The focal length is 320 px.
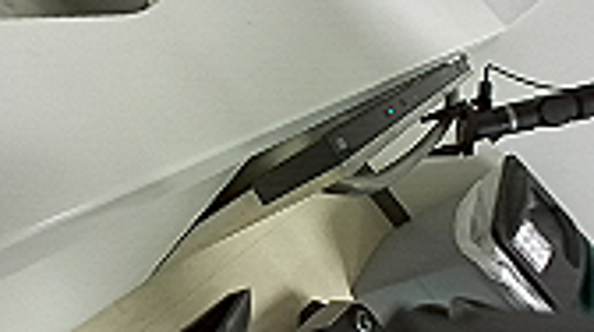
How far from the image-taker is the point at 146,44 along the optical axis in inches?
7.77

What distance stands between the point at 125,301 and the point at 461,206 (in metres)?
1.08

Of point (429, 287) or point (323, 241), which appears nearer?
point (429, 287)

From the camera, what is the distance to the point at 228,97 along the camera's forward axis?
0.698 ft

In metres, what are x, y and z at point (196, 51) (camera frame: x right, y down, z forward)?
(-0.068, -0.078, 0.218)

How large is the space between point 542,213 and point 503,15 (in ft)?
2.25

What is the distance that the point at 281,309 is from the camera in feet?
3.66

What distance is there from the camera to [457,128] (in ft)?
2.25

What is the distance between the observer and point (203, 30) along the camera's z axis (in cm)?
23.3

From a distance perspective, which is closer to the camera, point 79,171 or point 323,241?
point 79,171

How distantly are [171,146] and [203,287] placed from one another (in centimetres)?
95.1

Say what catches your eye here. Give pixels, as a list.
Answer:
- bar handle (397, 171)

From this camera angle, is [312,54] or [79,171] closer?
[79,171]

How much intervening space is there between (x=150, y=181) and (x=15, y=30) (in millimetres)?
100

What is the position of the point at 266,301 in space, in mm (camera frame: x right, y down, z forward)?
(-103, 470, 1100)

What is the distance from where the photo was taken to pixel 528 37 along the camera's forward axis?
109.2 centimetres

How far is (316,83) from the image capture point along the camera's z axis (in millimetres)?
281

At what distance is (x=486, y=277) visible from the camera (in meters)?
0.87
